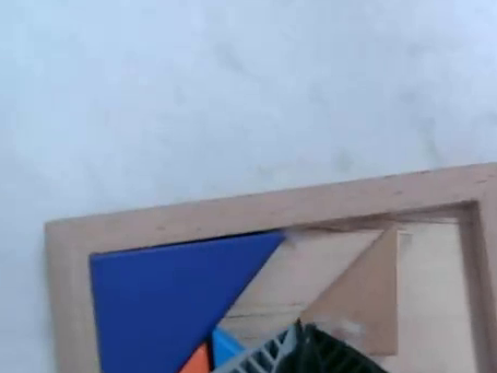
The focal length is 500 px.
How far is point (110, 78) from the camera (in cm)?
12.0
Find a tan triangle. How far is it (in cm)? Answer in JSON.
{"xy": [364, 301], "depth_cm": 12.2}
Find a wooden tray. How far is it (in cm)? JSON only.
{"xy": [276, 201], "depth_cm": 11.7}
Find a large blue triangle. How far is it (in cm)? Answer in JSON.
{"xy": [166, 307], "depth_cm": 11.1}
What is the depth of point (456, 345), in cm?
12.4
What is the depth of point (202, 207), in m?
0.115
